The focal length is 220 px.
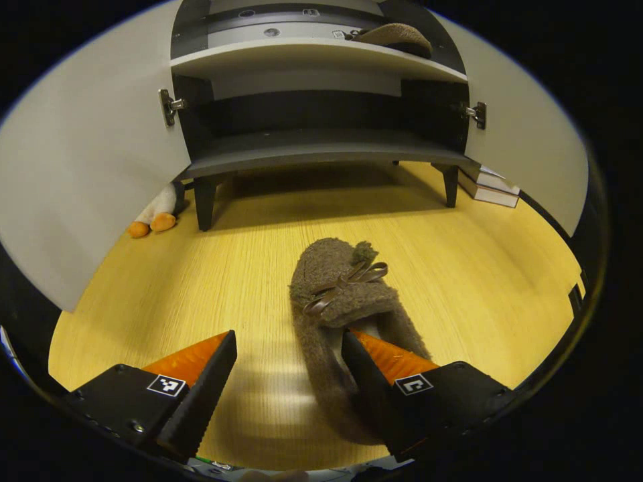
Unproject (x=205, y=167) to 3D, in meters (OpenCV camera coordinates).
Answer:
(-0.154, -0.115, 0.245)

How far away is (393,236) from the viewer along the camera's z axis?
12.07 inches

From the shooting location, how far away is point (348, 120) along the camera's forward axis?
0.478 meters

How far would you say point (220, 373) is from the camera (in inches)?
3.70

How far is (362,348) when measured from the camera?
120 millimetres

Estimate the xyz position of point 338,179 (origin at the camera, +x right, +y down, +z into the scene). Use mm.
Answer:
(41, -157, 466)

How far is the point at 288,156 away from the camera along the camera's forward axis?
10.02 inches

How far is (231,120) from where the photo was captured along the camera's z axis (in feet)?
1.384

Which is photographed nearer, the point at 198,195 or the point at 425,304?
the point at 425,304

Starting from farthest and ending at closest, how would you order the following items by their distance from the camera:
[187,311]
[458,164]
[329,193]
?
[329,193] → [458,164] → [187,311]

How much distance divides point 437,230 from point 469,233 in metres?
0.074

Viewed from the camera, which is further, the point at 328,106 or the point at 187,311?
the point at 328,106

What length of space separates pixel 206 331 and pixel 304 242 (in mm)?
188

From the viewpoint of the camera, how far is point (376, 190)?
0.425 m

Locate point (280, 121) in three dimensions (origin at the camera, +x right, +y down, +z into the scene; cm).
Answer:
(-9.2, -34.2, 45.4)

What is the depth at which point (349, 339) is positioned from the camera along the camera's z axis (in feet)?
0.444

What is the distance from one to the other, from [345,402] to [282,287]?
0.530ft

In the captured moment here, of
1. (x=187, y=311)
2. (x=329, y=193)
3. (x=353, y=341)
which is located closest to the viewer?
(x=353, y=341)

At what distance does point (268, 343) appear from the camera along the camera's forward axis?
0.615ft

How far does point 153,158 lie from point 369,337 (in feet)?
0.964

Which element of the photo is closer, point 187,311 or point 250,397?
point 250,397

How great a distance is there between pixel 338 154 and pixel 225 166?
5.96 inches

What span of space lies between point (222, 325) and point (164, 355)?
0.088 m
